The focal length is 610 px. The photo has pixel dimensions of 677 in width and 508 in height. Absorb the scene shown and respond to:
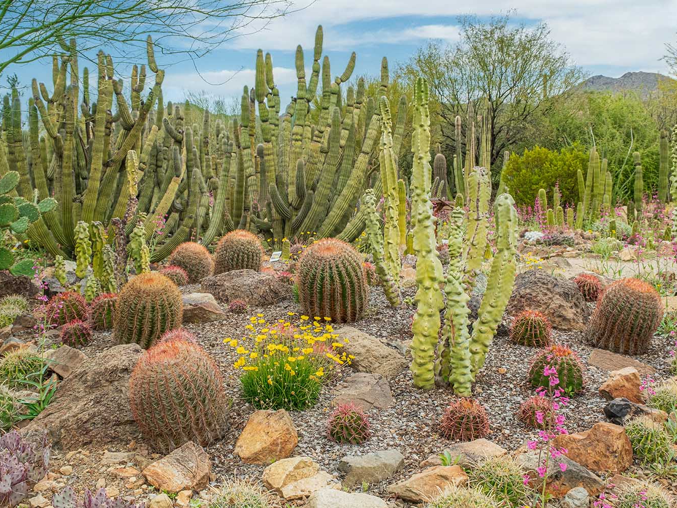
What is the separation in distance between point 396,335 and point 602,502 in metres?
2.64

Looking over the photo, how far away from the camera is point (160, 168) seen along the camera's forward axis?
11.0m

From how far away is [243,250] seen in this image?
7495 mm

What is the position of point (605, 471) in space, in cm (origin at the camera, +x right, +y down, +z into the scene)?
(147, 120, 338)

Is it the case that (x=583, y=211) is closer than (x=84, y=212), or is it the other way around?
(x=84, y=212)

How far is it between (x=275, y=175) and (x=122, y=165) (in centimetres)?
252

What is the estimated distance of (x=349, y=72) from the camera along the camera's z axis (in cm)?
1169

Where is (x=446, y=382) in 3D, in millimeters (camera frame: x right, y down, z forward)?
(780, 928, 4387)

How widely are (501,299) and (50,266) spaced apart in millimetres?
7841

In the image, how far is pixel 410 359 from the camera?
15.9 feet

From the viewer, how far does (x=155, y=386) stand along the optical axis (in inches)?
136

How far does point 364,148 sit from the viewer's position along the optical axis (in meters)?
9.72

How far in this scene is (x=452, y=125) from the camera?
26.8 metres

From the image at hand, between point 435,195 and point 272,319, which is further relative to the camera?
point 435,195

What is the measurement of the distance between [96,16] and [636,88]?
37796 mm

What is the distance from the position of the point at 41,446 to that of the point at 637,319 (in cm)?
461

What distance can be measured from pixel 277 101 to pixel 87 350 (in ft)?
22.9

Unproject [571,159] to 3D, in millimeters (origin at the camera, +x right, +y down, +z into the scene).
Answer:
(6896, -2789, 18057)

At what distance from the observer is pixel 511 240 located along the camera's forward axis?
386 centimetres

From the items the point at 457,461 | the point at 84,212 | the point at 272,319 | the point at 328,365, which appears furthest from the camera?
the point at 84,212

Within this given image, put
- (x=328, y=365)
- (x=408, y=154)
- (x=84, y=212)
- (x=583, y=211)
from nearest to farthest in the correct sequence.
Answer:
1. (x=328, y=365)
2. (x=84, y=212)
3. (x=583, y=211)
4. (x=408, y=154)

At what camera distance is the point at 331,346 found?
475 centimetres

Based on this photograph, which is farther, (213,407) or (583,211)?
(583,211)
